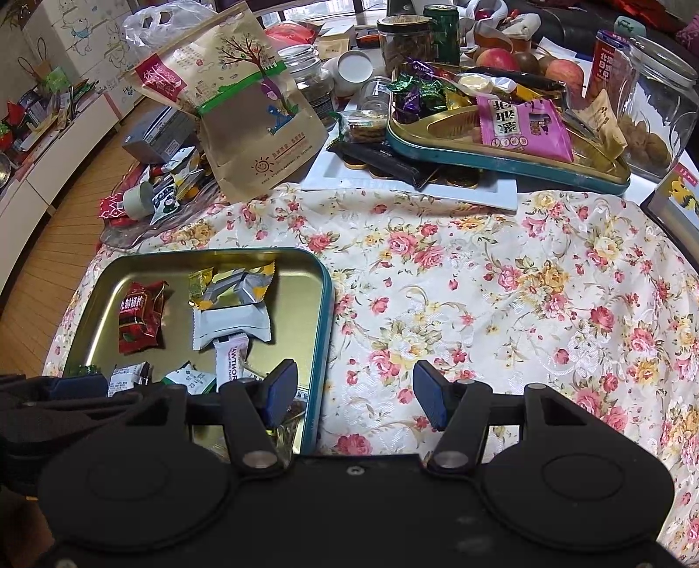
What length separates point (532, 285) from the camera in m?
0.251

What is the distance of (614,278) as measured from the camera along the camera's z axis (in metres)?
0.232

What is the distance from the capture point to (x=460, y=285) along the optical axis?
0.264 metres

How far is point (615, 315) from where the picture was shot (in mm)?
216

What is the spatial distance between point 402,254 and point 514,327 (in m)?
0.117

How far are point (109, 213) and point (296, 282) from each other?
0.319 m

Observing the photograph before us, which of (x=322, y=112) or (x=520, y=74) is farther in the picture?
(x=322, y=112)

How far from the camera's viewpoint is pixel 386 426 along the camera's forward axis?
0.716ft

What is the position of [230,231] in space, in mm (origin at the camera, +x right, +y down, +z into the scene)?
(-141, -62, 339)

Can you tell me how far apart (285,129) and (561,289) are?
32.6 centimetres

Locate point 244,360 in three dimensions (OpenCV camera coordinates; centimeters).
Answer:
(-9.4, 6.0, 25.6)

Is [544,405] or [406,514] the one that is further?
[544,405]

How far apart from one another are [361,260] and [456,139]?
6.30 inches

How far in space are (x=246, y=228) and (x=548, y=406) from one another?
32.8 centimetres

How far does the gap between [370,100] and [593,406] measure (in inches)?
15.75

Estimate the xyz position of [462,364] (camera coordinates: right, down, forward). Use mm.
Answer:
(79, 58, 233)

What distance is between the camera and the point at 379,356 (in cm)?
24.7

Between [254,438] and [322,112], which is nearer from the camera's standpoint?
[254,438]

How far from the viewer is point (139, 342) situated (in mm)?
272

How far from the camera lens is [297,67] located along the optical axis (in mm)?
335

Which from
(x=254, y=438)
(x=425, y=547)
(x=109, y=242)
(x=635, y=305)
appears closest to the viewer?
(x=425, y=547)

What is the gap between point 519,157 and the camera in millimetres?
272

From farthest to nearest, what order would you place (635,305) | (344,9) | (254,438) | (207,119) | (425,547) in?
1. (344,9)
2. (207,119)
3. (635,305)
4. (254,438)
5. (425,547)
